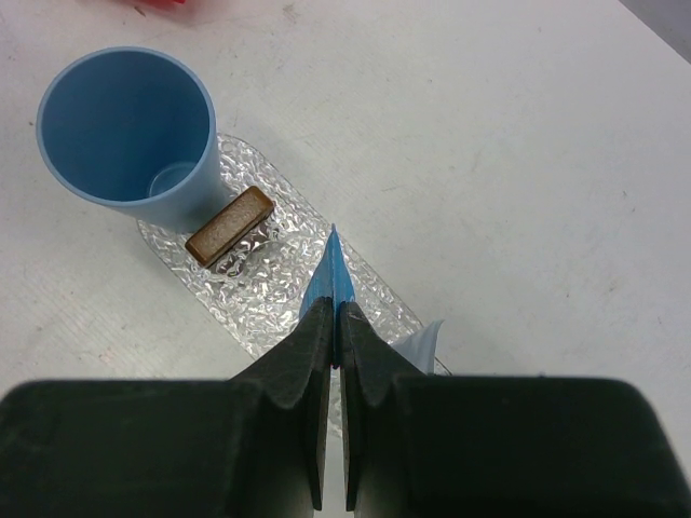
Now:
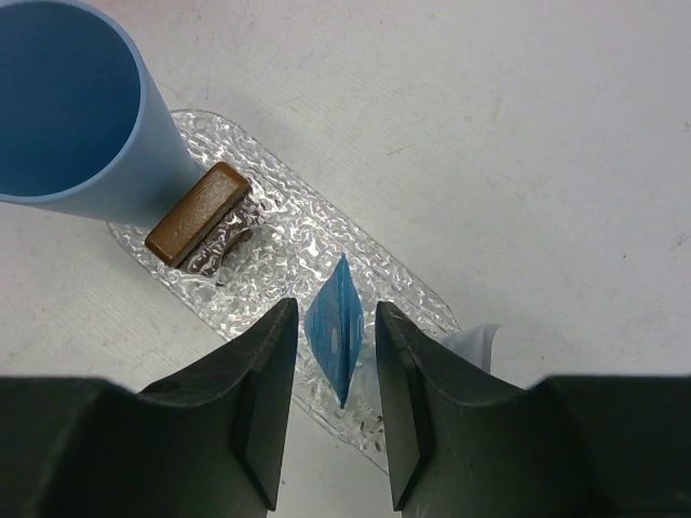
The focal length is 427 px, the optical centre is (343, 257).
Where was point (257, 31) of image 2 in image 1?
[283, 74]
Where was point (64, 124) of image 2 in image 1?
[123, 139]
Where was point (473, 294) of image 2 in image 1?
[442, 314]
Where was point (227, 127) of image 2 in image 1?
[249, 152]
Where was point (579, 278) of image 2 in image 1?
[529, 310]
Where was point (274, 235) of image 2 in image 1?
[283, 249]
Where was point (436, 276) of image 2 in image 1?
[413, 297]
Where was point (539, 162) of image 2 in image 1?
[506, 211]
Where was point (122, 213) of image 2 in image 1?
[169, 219]
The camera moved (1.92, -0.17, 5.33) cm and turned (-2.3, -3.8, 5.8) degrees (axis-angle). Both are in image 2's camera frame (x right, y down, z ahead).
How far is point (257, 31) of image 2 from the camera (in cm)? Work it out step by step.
Same point in image 1: (283, 74)
Lens distortion: small
Without the rotation = (283, 74) rotated by (2.3, 3.8, -5.8) degrees = (292, 61)
Parallax in x = 292 - 257 = 35 px
Pixels from centre = 292 - 343 = -51 px
Depth = (focal length * move right - pixels from centre * move ahead) / parallax = (427 * 1.92 - (-51) * 5.33) / 35 = (819.84 - (-271.83)) / 35 = 1091.67 / 35 = 31.2 cm
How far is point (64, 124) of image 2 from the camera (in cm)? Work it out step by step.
Same point in image 1: (123, 139)
Lens distortion: small
Without the rotation = (123, 139) rotated by (2.3, 3.8, -5.8) degrees = (144, 146)
Parallax in x = 144 - 64 = 80 px
Pixels from centre = 144 - 343 = -199 px
Depth = (focal length * move right - pixels from centre * move ahead) / parallax = (427 * 1.92 - (-199) * 5.33) / 80 = (819.84 - (-1060.67)) / 80 = 1880.51 / 80 = 23.5 cm
